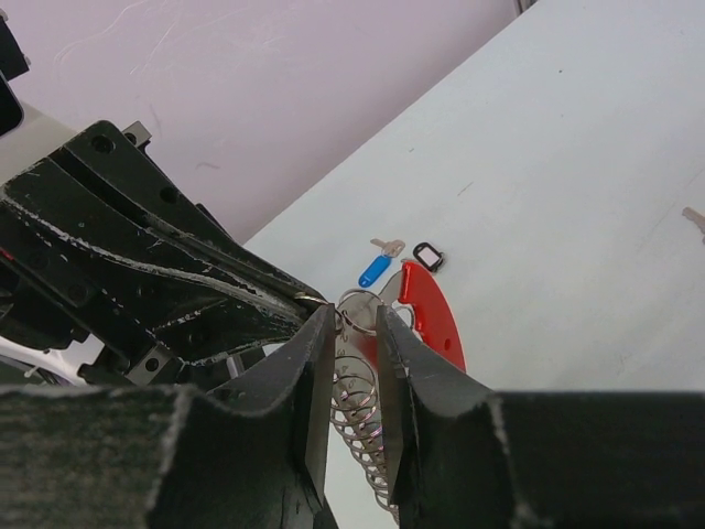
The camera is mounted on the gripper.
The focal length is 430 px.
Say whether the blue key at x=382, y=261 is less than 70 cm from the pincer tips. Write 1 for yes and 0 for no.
1
